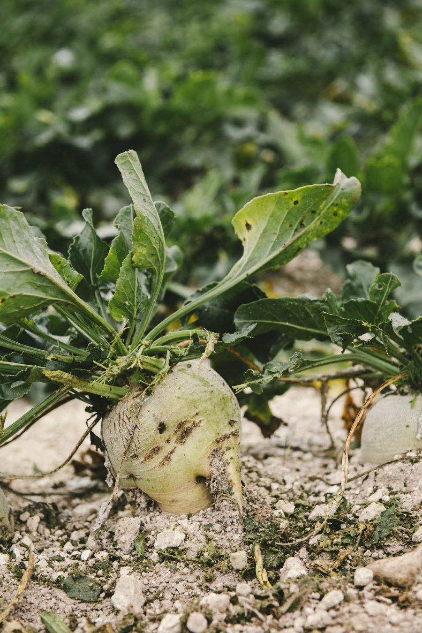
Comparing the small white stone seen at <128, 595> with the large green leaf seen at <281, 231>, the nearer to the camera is the small white stone.
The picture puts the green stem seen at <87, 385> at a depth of 29 inches.
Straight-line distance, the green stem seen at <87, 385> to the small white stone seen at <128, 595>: 7 inches.
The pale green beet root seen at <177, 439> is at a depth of 29 inches.
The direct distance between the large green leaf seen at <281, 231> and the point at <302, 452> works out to 10 inches.
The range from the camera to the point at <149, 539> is 29 inches.
